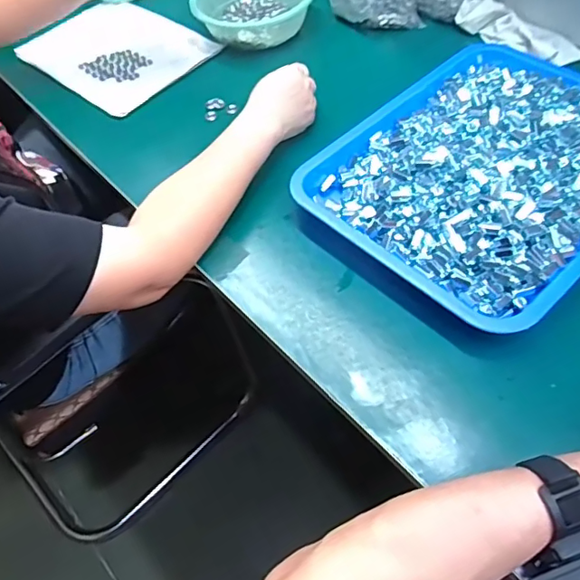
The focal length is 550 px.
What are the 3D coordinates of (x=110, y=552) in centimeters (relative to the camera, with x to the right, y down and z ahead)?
(-37.0, 54.1, 113.4)

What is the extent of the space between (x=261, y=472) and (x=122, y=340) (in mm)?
510

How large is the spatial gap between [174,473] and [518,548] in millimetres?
959

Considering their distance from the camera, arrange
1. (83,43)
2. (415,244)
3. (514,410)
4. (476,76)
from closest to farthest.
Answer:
(514,410) < (415,244) < (476,76) < (83,43)

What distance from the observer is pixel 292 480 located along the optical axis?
1168 mm

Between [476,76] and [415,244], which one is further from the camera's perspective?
[476,76]

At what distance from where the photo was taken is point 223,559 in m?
1.12

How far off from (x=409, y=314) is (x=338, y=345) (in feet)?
0.25

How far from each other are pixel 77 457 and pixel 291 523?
47.5cm

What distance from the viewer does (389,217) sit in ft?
1.87

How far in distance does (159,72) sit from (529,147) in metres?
0.53

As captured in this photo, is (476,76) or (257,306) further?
(476,76)

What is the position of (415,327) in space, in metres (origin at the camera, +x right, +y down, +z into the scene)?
(0.122, 0.036, 0.533)

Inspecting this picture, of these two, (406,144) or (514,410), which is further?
(406,144)

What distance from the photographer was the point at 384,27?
0.83 meters

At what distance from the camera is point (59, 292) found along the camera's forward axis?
1.762 ft

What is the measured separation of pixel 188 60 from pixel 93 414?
2.422ft

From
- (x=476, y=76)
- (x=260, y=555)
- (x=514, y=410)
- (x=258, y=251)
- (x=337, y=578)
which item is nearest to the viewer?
(x=337, y=578)

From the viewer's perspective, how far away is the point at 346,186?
0.63 metres

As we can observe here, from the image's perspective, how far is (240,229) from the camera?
2.041 feet

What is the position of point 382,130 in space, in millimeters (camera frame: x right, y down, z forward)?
(112, -195, 665)

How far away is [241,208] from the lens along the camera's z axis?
2.063 ft

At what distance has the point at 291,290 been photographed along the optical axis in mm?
588
